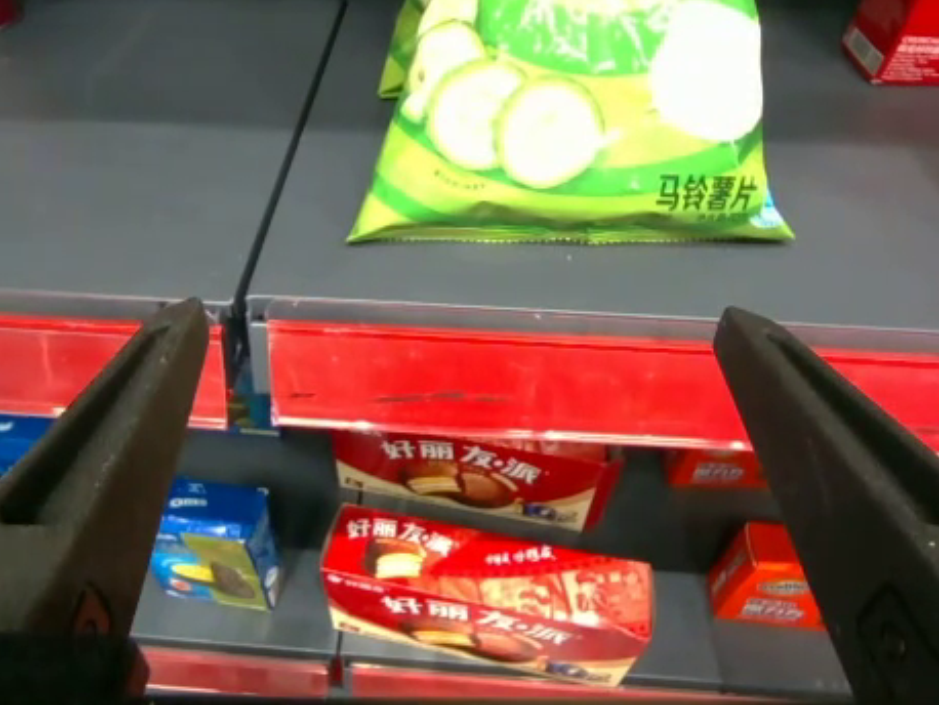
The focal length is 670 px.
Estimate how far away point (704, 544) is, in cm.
62.7
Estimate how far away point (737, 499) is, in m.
0.656
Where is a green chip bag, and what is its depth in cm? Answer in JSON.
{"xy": [575, 136], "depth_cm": 24.2}
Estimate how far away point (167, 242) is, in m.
0.279
